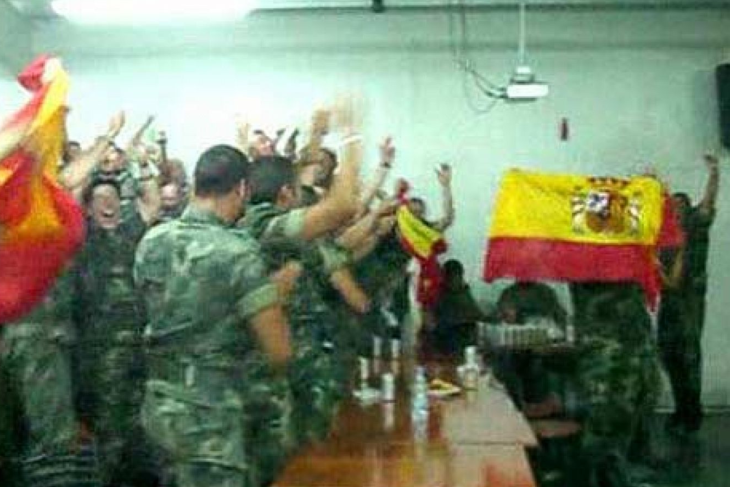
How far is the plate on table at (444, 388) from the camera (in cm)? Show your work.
Edges: (428, 387), (461, 390)
Physical size ≈ 14.4 cm
Size in pixels = √((461 − 428)² + (390 − 387)²) = 33 px
Focal length ≈ 1450 px
Distance from the camera = focal length × physical size ÷ size in pixels = 1450 × 14.4 ÷ 33 = 632.7 cm
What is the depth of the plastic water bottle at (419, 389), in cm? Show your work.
Edges: (420, 365), (419, 414)
Physical size ≈ 19.4 cm
Size in pixels = √((420 − 419)² + (414 − 365)²) = 49 px
Distance from the camera = focal length × physical size ÷ size in pixels = 1450 × 19.4 ÷ 49 = 574.1 cm
